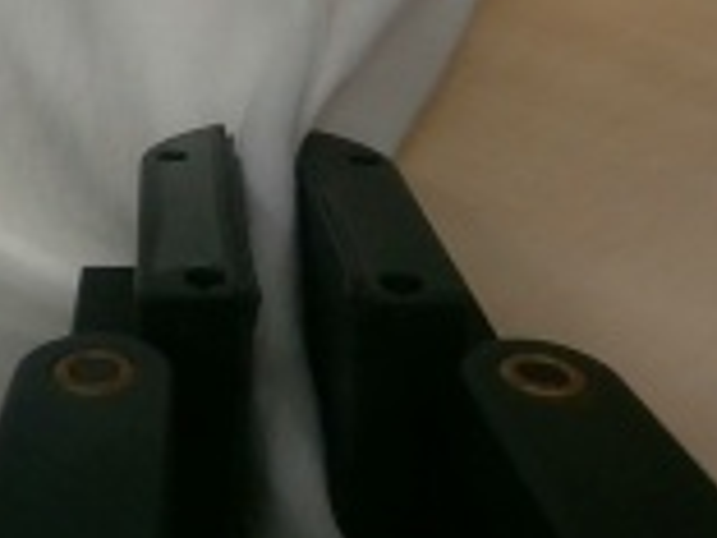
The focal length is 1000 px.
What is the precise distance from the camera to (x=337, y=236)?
0.085 m

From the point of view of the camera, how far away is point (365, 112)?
0.348 ft

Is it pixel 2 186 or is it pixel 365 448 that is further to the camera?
pixel 2 186

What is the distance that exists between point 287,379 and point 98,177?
3.2 cm

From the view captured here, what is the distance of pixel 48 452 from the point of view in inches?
2.48

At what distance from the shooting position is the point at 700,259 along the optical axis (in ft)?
0.392

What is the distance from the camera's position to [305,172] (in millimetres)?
95

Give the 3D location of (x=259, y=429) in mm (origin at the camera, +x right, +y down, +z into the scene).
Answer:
(-9, 13, 86)

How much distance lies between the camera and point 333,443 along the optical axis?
0.279 feet

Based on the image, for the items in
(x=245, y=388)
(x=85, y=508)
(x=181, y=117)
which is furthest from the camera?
(x=181, y=117)

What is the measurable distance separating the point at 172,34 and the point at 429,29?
0.028 metres

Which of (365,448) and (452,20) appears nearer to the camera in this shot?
(365,448)

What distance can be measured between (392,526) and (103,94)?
0.178 feet

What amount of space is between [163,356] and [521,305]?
0.055m

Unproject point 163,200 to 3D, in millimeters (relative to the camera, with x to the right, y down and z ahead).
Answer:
(-17, -6, 88)

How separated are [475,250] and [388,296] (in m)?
0.043

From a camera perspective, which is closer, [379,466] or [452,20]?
[379,466]

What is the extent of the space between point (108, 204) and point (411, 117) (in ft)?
0.111

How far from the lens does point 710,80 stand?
0.126m

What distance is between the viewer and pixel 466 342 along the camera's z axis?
0.080 metres

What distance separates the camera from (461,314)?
0.079 meters

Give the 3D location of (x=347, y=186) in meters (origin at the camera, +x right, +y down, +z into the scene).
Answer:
(-0.001, -0.008, 0.092)

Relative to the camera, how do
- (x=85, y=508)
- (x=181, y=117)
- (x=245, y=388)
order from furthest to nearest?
(x=181, y=117) > (x=245, y=388) > (x=85, y=508)
